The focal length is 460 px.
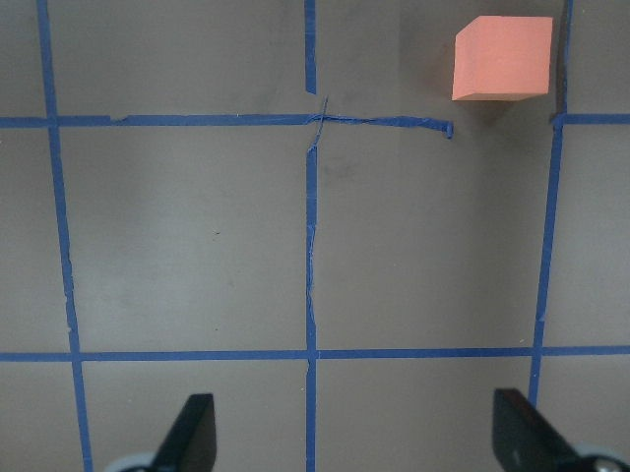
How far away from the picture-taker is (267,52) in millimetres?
421

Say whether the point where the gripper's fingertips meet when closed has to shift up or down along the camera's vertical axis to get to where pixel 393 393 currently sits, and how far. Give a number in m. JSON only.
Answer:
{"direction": "down", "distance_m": 0.109}

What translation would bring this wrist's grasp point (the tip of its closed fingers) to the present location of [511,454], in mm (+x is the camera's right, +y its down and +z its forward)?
(44, 5, -29)

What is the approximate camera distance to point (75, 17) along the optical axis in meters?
0.412

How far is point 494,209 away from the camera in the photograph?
453 mm

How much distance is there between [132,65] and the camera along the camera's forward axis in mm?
421

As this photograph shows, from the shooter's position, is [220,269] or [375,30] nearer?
[375,30]

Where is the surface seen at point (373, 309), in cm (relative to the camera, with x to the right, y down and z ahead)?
(5.9, 7.4, 47.0)

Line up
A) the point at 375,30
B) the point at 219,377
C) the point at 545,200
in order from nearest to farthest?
1. the point at 375,30
2. the point at 545,200
3. the point at 219,377

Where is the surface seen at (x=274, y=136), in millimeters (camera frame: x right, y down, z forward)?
(-40, -97, 436)

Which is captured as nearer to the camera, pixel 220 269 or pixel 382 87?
pixel 382 87

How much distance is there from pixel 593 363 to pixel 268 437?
0.357m

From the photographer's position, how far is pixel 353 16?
41.7cm

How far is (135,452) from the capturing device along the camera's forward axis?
1.626 ft

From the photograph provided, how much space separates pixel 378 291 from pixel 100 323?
0.286 m

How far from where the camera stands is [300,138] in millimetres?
436

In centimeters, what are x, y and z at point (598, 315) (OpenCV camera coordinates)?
(29.5, 8.1, 47.5)

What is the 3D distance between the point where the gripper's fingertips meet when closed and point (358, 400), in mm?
350

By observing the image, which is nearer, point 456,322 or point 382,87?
point 382,87

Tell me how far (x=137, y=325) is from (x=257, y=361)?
5.06 inches

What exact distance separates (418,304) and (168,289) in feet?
0.837

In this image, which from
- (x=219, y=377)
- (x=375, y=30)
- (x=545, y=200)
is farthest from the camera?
(x=219, y=377)

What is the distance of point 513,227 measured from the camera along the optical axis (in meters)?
0.456

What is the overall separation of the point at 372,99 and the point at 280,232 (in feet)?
0.509

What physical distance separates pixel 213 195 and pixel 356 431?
0.966ft

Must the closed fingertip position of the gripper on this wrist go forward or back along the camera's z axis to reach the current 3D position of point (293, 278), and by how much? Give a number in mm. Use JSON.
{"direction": "forward", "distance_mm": 302}

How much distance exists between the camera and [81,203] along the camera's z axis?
44.4 cm
